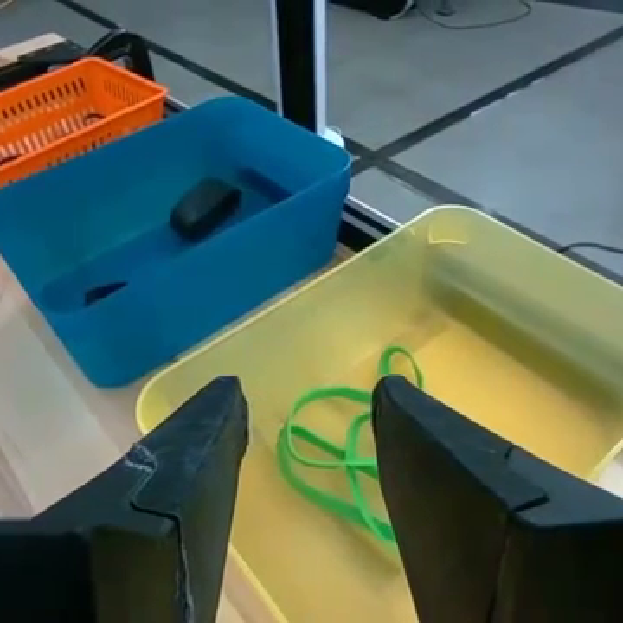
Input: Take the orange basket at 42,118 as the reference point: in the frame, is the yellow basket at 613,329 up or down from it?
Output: Down.
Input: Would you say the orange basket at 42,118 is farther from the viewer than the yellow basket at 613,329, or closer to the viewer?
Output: Farther.
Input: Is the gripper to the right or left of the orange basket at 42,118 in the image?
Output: Right.
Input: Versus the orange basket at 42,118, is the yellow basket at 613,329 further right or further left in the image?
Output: Right.
